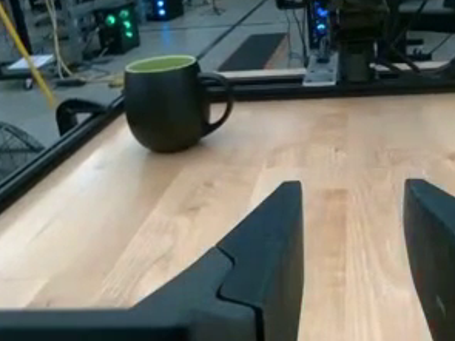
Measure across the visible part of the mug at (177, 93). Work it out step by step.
True span ~ 12.0 cm
Edges: (172, 54), (184, 149)
Apparent span = sqrt((184 - 172)**2 + (149 - 54)**2) = 96 px
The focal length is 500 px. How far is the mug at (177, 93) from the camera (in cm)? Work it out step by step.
Distance = focal length * true span / apparent span = 500 * 12.0 / 96 = 62.5 cm
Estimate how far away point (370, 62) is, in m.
0.763
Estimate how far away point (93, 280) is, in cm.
39.3
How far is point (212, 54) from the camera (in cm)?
358.3
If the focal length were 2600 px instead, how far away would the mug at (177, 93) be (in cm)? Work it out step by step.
Distance = focal length * true span / apparent span = 2600 * 12.0 / 96 = 325.0 cm
